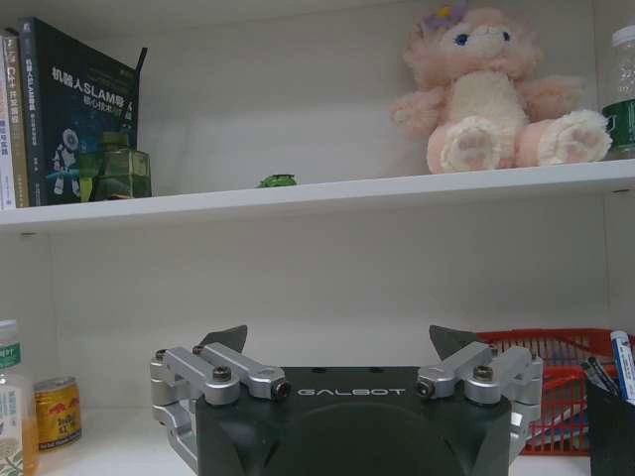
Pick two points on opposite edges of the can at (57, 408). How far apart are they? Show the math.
Real size ≈ 9.7 cm
Opposite edges: (55, 378), (60, 445)
Apparent size = √((60 − 55)² + (445 − 378)²) = 67 px
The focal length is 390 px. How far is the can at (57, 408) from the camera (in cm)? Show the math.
Depth = focal length × real size / apparent size = 390 × 9.7 / 67 = 56.5 cm
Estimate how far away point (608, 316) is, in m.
0.61
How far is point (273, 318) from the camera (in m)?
0.67
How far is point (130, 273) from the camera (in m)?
0.70
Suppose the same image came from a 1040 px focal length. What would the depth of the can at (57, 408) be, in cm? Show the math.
Depth = focal length × real size / apparent size = 1040 × 9.7 / 67 = 150.6 cm
